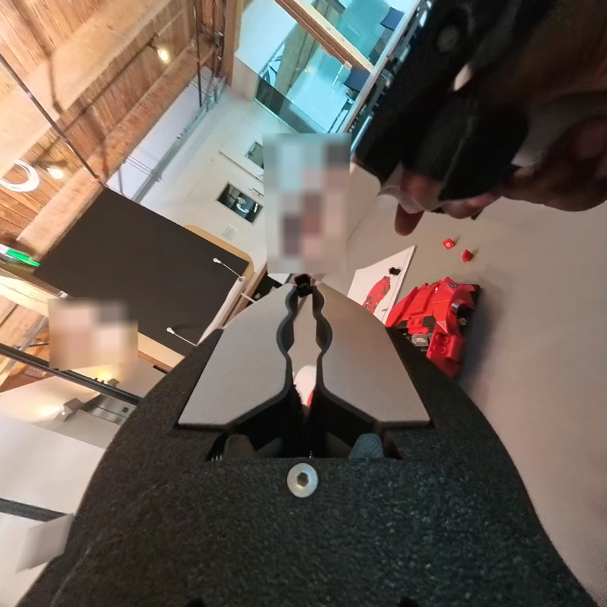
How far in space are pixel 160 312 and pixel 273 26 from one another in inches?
249.49

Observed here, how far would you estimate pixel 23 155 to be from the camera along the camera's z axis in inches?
108.52

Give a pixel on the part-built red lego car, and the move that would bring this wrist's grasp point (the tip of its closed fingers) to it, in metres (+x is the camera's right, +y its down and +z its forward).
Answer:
(433, 323), offset (0.094, 0.023, 0.040)

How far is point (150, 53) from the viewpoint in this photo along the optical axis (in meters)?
3.590

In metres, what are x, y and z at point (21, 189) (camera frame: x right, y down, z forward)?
(-2.782, -1.119, 2.508)

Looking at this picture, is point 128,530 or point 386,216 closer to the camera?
point 128,530

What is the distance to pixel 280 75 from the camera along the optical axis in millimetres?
4766

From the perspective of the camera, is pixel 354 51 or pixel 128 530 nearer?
pixel 128 530

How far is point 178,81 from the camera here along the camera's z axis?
414.0 cm

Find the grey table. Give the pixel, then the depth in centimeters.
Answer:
(542, 377), 13.5 centimeters

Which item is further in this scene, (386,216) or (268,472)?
(386,216)

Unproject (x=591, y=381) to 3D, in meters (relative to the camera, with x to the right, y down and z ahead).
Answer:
(0.134, 0.036, 0.118)

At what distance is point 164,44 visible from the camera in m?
3.727

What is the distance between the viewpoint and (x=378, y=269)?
37.4cm

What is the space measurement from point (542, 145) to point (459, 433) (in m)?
0.105

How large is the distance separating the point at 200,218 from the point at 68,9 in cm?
260.9

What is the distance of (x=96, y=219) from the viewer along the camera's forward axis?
2.157 ft

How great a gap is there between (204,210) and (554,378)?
17.421 ft

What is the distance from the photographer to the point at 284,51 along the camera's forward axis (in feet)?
15.216
